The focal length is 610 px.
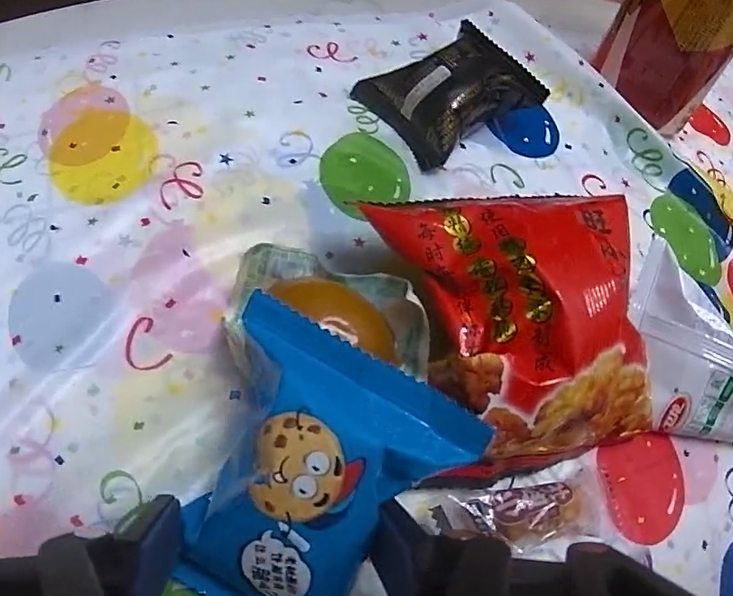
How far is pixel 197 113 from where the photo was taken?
24.4 centimetres

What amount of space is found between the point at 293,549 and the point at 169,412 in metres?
0.07

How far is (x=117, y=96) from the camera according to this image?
0.24 m

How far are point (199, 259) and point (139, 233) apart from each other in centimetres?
2.5

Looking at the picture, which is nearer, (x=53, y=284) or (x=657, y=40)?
(x=53, y=284)

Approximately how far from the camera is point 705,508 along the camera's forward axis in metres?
0.20

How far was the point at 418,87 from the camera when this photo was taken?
249 mm

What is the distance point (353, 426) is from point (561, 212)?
0.10m

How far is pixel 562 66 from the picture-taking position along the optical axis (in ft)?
0.99

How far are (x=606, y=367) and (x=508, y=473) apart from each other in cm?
4.8

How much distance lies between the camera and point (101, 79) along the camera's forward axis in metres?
0.25

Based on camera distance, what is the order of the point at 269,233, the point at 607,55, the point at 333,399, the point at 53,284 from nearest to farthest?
the point at 333,399, the point at 53,284, the point at 269,233, the point at 607,55

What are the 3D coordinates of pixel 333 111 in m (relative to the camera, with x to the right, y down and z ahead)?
(-0.013, -0.083, 0.260)

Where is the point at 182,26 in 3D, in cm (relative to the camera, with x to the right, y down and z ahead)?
(-8.8, -14.1, 27.6)

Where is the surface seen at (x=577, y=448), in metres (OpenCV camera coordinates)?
(0.073, 0.049, 0.193)

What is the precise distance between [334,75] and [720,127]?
26.0cm

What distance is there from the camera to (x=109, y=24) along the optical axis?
0.27 metres

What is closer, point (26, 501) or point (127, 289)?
point (26, 501)

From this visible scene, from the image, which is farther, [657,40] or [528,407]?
[657,40]

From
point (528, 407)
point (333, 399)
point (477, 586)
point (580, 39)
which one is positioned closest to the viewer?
point (477, 586)

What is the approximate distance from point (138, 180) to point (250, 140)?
0.05 meters

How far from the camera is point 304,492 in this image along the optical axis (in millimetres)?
134

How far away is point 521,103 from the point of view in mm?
262
